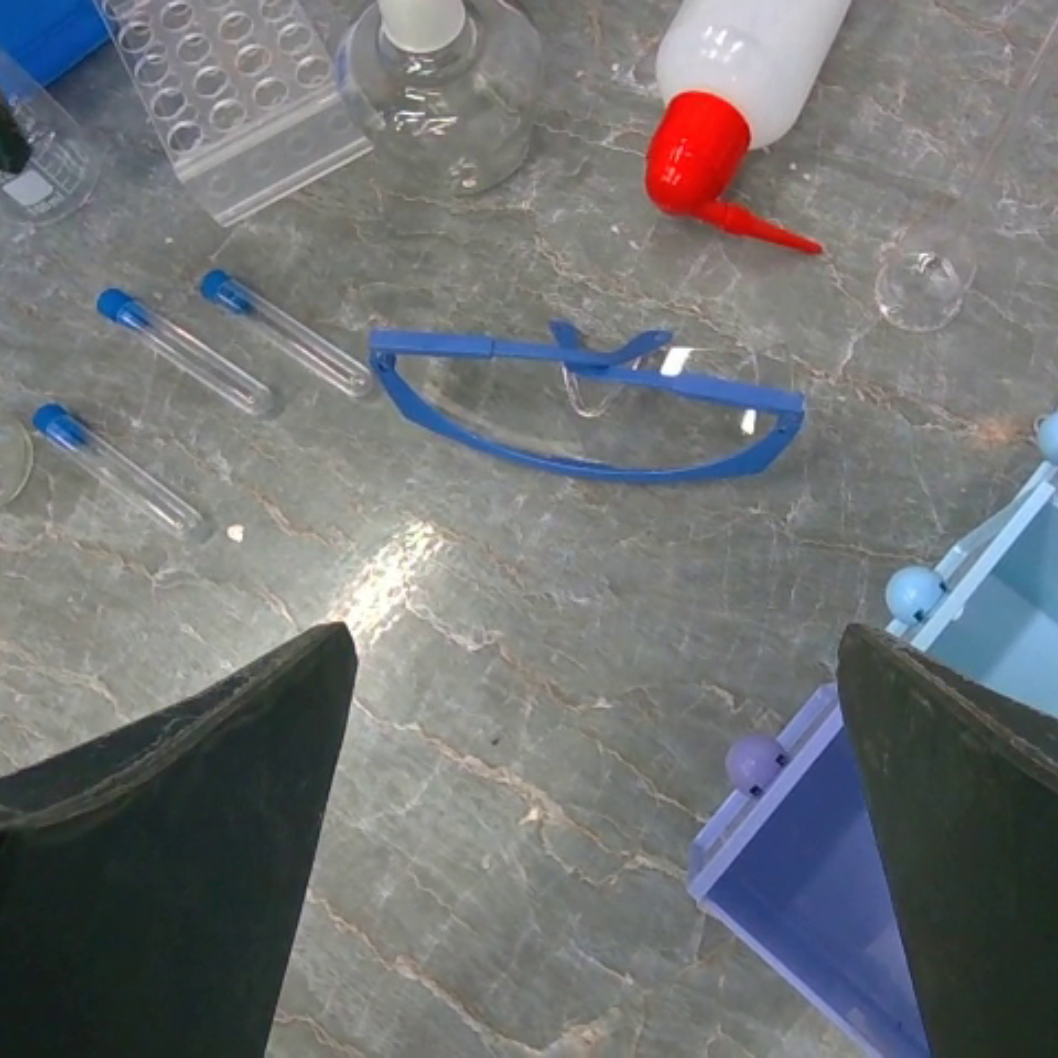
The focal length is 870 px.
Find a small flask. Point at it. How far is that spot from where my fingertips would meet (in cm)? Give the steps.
Where the fingertips would meet: pixel (593, 651), depth ~ 14.9 cm
Small flask: pixel (439, 76), depth ~ 31.1 cm
Forward = object depth - fingertip depth = 31.1 - 14.9 = 16.2 cm
Right of the fingertips ~ -5.8 cm
Down from the fingertips ~ -18.6 cm
Straight-line distance = sqrt(forward**2 + right**2 + down**2) = sqrt(16.2**2 + (-5.8)**2 + (-18.6)**2) = 25.3 cm
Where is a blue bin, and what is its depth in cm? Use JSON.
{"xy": [787, 865], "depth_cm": 28.7}
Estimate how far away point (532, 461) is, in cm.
33.0
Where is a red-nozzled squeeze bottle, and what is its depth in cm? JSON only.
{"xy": [737, 60], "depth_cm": 30.9}
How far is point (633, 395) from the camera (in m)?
0.33
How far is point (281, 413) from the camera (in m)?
0.34
